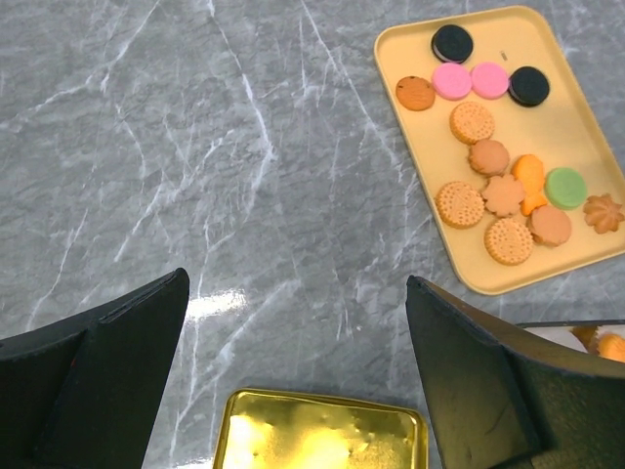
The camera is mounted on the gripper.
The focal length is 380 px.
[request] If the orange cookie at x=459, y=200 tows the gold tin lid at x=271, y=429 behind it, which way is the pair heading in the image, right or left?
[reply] Right
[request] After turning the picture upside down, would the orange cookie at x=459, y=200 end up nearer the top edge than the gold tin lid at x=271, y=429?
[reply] No
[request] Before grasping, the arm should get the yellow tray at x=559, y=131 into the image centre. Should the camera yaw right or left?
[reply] Right
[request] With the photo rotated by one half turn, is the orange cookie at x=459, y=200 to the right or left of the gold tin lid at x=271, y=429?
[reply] Left
